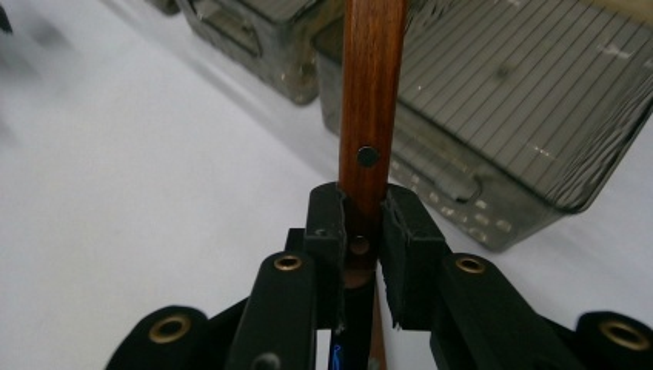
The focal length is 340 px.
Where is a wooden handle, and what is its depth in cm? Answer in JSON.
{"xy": [375, 17], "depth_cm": 7.5}
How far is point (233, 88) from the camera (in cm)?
27.6
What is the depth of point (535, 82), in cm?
25.3
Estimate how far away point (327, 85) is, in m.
0.20
